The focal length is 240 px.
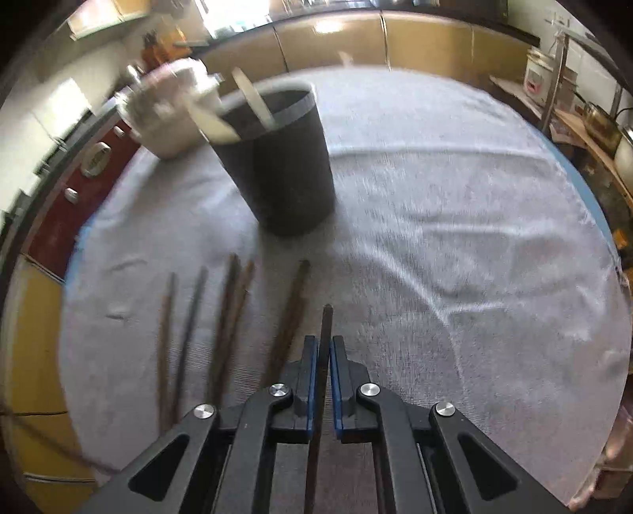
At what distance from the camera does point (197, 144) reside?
13.11 inches

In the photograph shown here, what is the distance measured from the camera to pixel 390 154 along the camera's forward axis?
225 mm

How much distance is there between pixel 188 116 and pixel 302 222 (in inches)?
11.62

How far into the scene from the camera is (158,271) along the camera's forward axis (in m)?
0.219

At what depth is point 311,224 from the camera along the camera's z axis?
0.197m

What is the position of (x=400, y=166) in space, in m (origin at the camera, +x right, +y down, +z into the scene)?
(0.079, -0.112, 0.214)

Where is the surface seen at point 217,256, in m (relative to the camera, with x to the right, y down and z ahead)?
(-0.095, -0.020, 0.207)

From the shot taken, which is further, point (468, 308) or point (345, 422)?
point (468, 308)

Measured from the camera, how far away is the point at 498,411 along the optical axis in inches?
4.34

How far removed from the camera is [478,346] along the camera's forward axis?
0.437ft

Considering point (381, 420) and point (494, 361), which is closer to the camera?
point (381, 420)

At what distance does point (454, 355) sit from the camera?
135 millimetres

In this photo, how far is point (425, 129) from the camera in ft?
0.778

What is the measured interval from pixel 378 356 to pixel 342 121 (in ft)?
0.937

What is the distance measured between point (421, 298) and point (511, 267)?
0.086 metres

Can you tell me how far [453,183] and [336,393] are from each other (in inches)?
8.35

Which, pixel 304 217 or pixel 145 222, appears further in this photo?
pixel 145 222
